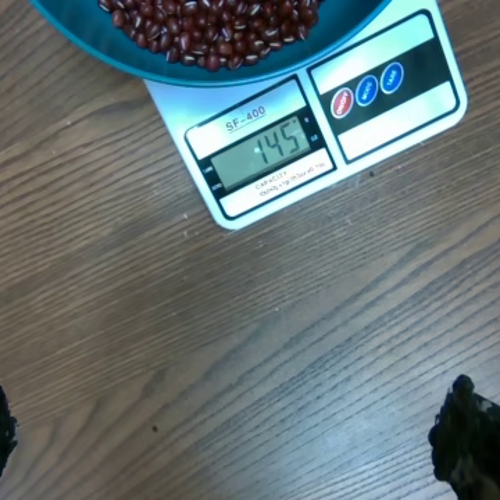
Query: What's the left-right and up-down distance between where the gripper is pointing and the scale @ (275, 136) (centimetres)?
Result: Right 2.4 centimetres, up 2.0 centimetres.
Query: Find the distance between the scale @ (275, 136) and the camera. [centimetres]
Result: Roughly 24.7 centimetres.
